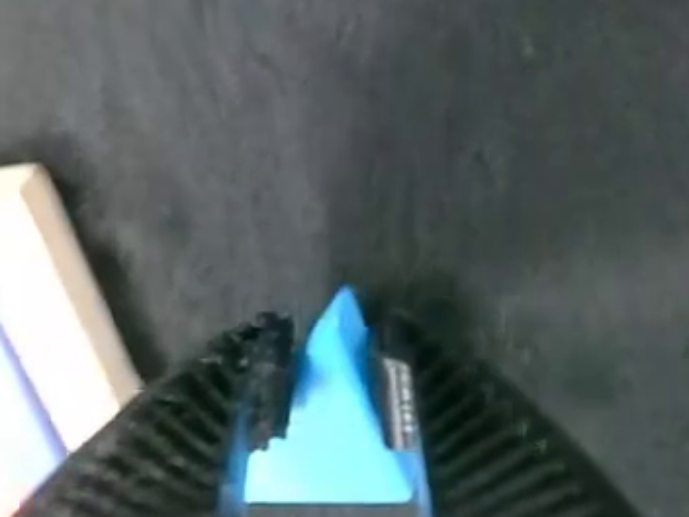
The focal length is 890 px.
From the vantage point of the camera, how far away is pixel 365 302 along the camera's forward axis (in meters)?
0.136

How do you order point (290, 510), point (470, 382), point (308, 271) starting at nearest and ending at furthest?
point (470, 382), point (308, 271), point (290, 510)

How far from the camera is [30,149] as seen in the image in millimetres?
127

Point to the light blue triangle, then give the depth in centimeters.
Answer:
[331, 441], 13.2 centimeters

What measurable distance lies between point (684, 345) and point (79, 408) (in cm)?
9.5

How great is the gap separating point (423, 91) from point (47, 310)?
0.064 m

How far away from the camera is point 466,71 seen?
0.374 feet

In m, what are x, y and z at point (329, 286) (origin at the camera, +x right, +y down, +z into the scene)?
(-0.002, 0.004, 0.135)

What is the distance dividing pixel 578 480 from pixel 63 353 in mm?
81

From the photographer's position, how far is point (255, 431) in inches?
4.53

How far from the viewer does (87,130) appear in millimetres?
124

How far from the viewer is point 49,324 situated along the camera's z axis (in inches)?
5.35

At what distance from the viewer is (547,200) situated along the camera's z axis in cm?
12.3

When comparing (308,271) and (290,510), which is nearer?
(308,271)

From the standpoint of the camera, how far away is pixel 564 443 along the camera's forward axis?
101 millimetres

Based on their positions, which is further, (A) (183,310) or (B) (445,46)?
(A) (183,310)

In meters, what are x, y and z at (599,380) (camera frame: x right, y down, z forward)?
(0.040, 0.019, 0.140)

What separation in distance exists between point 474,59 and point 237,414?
0.175ft
